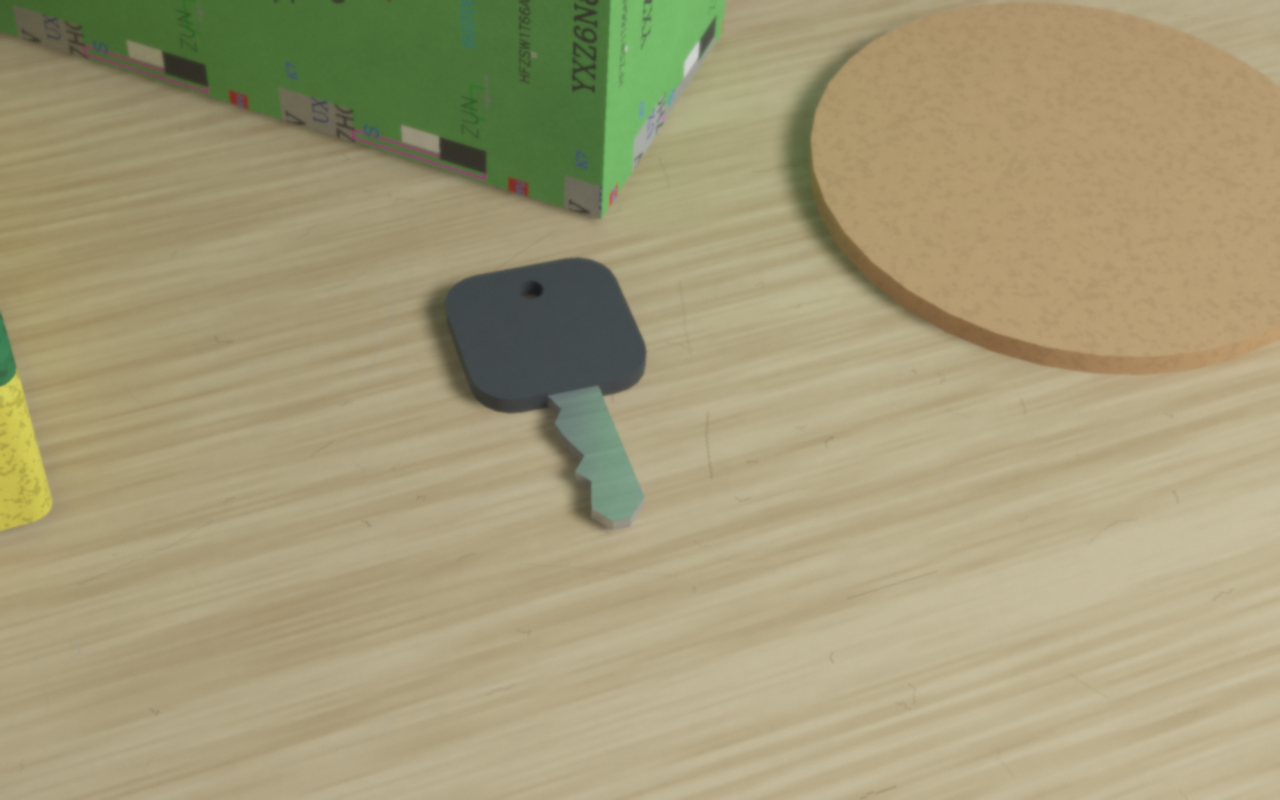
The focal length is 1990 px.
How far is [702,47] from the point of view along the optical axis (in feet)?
1.126

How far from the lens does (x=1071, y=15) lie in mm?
356

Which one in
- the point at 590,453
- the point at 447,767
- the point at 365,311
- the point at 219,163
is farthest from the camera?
the point at 219,163

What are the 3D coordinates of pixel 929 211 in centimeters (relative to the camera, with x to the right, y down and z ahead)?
(4.6, -3.0, 31.8)

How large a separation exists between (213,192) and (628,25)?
0.241ft

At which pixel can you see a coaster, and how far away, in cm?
[1060,185], 32.4 cm

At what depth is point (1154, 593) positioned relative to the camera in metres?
0.273

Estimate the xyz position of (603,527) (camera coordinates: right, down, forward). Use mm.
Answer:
(-5, 18, 276)

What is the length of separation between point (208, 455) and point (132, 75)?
0.088 m

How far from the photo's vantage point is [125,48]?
334 millimetres

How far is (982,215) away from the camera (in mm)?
318

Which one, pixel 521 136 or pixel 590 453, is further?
pixel 521 136

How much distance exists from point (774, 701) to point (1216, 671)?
0.195 ft

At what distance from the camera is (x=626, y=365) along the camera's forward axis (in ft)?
0.962

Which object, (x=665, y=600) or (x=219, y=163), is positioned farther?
(x=219, y=163)

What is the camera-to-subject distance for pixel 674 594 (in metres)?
0.269

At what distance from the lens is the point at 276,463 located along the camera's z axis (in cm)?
28.1

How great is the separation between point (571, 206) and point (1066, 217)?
0.260 ft
